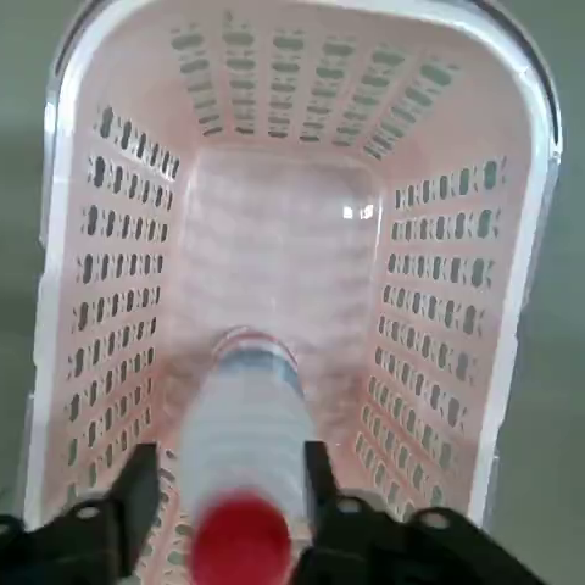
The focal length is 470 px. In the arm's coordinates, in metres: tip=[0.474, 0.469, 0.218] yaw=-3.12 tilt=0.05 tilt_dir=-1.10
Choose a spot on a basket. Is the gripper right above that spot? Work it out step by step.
Basket: pixel (324, 173)
Where the gripper would land: (234, 459)
Error right in the picture ≈ 0.053 m
Error up in the picture ≈ 0.128 m
Picture right, in the arm's axes = (cos(yaw), sin(yaw)) = (cos(-3.12), sin(-3.12)) = (-1.000, -0.022)
Picture up, in the arm's axes = (-sin(yaw), cos(yaw)) = (0.022, -1.000)
Move = error right · picture right + error up · picture up = 0.053 · (-1.000, -0.022) + 0.128 · (0.022, -1.000) = (-0.050, -0.129) m
Target = tip + move = (0.474, 0.469) + (-0.050, -0.129) = (0.424, 0.340) m
Distance to move = √((-0.050)² + (-0.129)²) = 0.138 m
Lined up (within 0.02 m)? 0.138 ≥ 0.02, so no
